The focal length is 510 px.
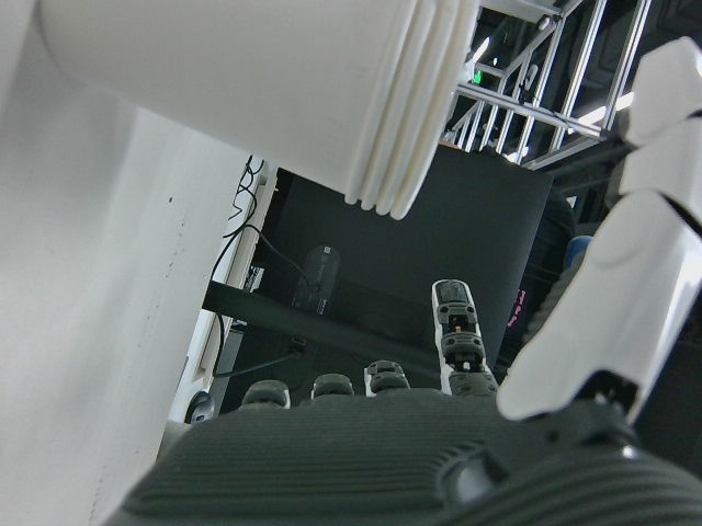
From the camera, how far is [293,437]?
8.4 centimetres

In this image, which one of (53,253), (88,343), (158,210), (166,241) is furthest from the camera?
(166,241)

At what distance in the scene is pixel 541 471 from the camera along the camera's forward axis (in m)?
0.068

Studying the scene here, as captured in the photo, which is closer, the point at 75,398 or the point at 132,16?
the point at 132,16

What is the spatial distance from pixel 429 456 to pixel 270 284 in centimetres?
58.5

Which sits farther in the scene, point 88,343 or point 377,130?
point 88,343

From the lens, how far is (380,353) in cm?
55.9

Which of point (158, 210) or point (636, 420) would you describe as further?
point (158, 210)

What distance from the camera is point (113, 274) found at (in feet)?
0.851

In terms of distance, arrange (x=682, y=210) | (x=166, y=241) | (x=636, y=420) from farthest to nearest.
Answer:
(x=166, y=241), (x=636, y=420), (x=682, y=210)

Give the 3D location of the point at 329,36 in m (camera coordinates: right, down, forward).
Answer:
(-0.006, -0.063, 0.139)

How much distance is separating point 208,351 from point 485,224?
1.544ft

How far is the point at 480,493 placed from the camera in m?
0.072

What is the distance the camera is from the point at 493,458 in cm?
7.9

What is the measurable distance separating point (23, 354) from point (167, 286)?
0.504ft

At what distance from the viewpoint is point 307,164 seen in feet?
0.542

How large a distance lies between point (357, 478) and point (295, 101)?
109 mm

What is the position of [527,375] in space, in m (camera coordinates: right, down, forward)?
(0.029, 0.018, 0.085)

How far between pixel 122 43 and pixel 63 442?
205 mm

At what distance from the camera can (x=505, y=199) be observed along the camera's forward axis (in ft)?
2.091

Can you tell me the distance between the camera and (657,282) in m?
0.076

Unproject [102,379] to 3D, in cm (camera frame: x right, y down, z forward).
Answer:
(-14.1, 6.4, 28.6)

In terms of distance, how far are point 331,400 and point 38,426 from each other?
0.198 metres
